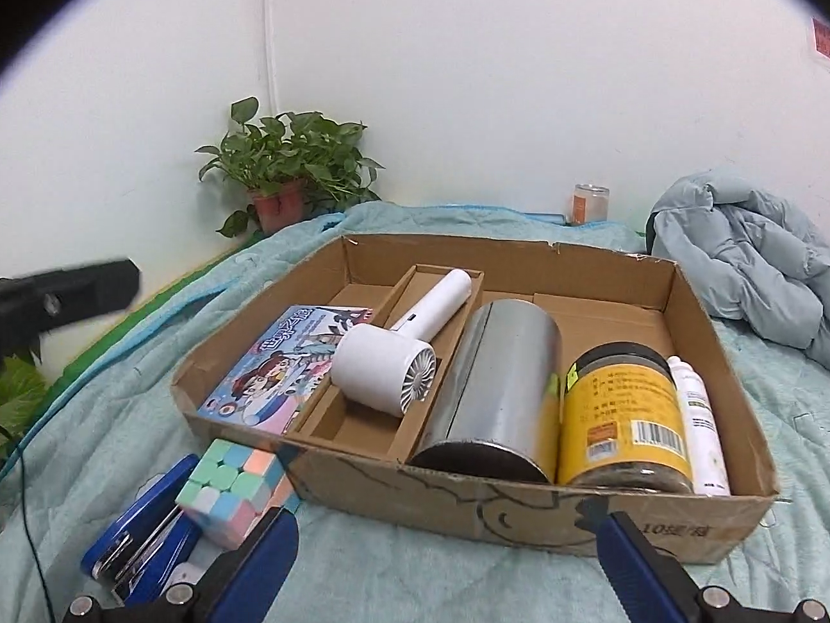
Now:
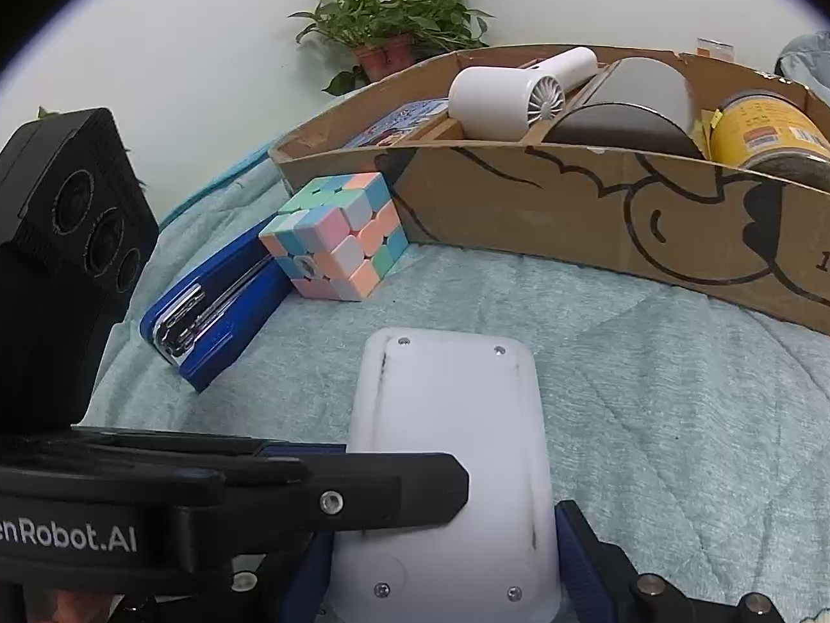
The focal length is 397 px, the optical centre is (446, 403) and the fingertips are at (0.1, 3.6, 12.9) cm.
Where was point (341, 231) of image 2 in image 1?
[248, 519]
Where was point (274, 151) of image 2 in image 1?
[175, 387]
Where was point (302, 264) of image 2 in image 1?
[216, 532]
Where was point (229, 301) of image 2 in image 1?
[153, 548]
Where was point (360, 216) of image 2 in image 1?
[262, 500]
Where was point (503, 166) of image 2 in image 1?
[379, 476]
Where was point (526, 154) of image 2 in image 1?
[398, 474]
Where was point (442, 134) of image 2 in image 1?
[327, 412]
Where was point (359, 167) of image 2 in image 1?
[257, 443]
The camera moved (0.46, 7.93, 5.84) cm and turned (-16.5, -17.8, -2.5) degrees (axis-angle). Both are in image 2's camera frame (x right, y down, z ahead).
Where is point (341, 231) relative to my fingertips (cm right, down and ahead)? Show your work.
Same point in image 1: (248, 519)
Lens distortion: too large to triangulate
Depth ≈ 17.0 cm
Right of the camera ≈ -5.0 cm
Down from the camera ≈ -8.1 cm
Offset = (right, down, depth) - fingertips = (-5.0, -8.1, 17.0) - (0.1, 3.6, 12.9) = (-5.1, -11.7, 4.1) cm
Between the fingers? no
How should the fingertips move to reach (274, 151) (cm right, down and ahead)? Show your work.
Same point in image 1: (175, 387)
Lens distortion: too large to triangulate
Depth ≈ 21.0 cm
Right of the camera ≈ -11.6 cm
Down from the camera ≈ -17.0 cm
Offset = (right, down, depth) - fingertips = (-11.6, -17.0, 21.0) - (0.1, 3.6, 12.9) = (-11.7, -20.6, 8.1) cm
Between the fingers? no
